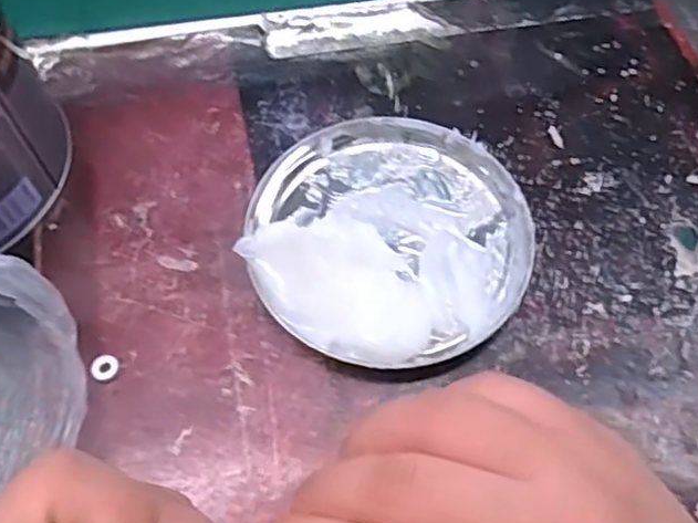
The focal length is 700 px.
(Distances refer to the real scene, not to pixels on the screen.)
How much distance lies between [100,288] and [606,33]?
30.6cm

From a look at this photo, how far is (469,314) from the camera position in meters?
0.309

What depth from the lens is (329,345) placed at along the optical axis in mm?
293

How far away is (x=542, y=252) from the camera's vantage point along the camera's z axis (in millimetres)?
324

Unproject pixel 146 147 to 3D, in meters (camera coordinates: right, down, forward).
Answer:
(-0.101, -0.057, 0.355)

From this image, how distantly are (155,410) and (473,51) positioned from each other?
9.93 inches

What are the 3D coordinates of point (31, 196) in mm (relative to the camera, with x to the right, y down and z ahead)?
(-142, -29, 321)

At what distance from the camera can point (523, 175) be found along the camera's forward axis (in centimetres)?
34.8

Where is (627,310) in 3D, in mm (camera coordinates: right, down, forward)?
(126, 22, 310)

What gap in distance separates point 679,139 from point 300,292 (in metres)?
0.218

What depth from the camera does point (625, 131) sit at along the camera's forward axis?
36.0 cm

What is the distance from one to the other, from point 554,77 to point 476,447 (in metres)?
0.276

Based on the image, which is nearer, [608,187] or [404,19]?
[608,187]

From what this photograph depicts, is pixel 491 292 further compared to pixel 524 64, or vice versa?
pixel 524 64

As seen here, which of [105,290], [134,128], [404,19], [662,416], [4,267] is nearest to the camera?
[4,267]

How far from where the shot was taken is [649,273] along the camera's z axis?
1.047 ft

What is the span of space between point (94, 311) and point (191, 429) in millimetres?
70

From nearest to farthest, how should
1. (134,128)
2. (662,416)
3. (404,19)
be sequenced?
(662,416) → (134,128) → (404,19)

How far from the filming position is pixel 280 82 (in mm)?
376

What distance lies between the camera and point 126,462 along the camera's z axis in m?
0.282

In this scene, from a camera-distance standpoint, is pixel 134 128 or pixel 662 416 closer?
pixel 662 416

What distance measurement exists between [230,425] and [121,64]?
210mm

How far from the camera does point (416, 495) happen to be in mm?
152
